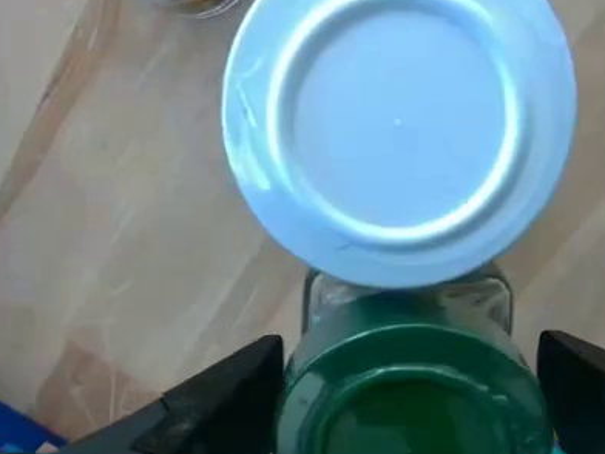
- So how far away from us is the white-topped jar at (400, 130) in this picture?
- around 6.0 cm
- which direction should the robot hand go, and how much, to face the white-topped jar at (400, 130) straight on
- left 0.5 cm; up 5.0 cm
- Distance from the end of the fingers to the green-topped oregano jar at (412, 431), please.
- around 3.2 cm
